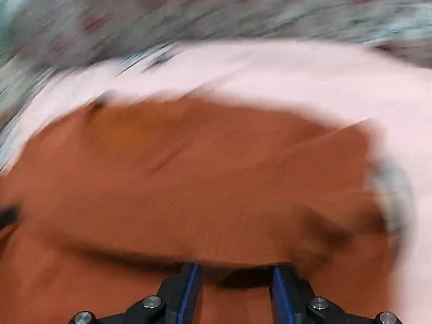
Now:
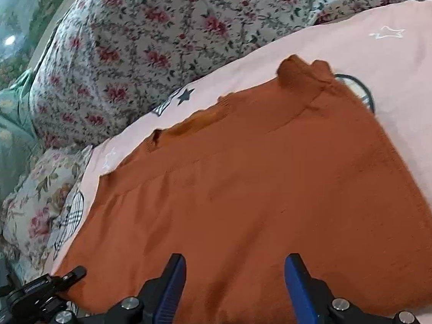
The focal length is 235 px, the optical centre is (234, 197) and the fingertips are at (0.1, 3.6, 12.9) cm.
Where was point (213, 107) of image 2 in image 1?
[173, 103]
